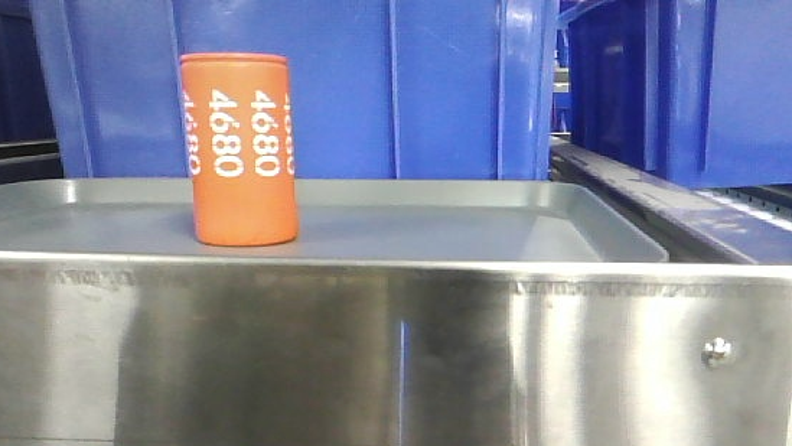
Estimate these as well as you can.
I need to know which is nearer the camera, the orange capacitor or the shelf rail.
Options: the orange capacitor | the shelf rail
the shelf rail

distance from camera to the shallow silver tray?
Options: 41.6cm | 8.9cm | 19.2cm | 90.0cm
41.6cm

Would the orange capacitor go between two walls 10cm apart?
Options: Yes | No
Yes

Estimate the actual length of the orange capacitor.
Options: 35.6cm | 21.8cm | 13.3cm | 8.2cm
8.2cm

